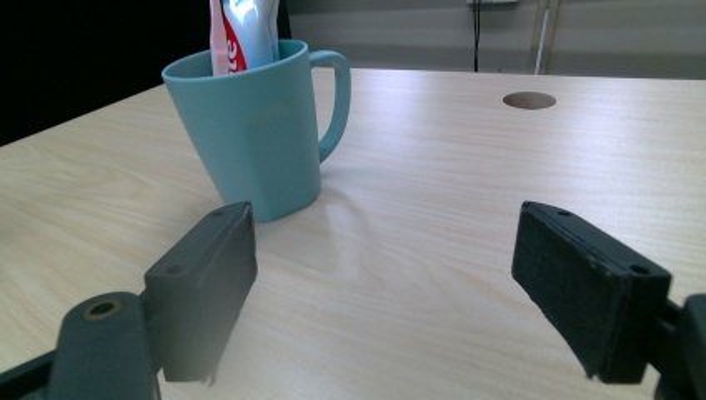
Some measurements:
foreground pick, the spot at pixel (350, 369) vs the spot at pixel (453, 194):
spot at pixel (350, 369)
the spot at pixel (325, 82) z-depth (cm):
49.2
the spot at pixel (626, 50) distance to camera (cm):
111.7
viewer distance to the spot at pixel (367, 177) (cm):
27.8
